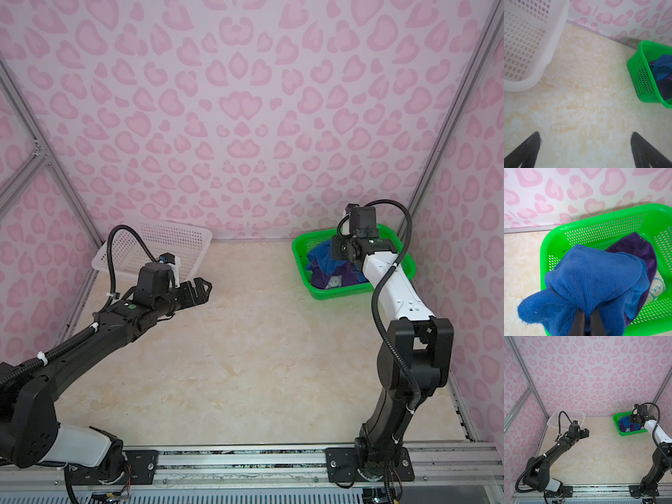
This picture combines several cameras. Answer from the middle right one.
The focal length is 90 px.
- By how much, and which way, is the green basket located at (671,215) off to the side of the gripper, in cm?
= right 22.5
- Tool tip moves 8 centimetres along its heading. Still short of the green basket located at (671,215) afterwards?
= yes
- up or down in the cam view to aim at the green basket located at (671,215)
= up
